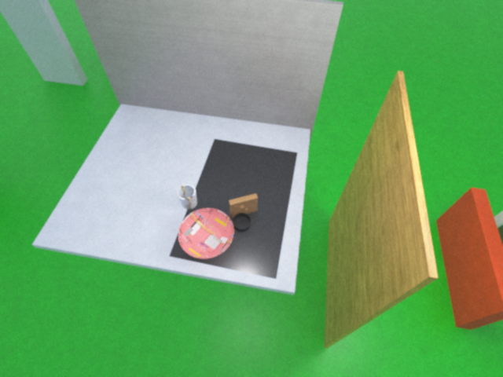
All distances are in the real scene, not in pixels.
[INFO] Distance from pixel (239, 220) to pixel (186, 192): 241 mm
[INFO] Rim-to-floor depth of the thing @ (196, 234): 52 mm
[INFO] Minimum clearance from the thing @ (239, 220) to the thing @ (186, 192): 167 mm
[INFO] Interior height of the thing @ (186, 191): 78 mm
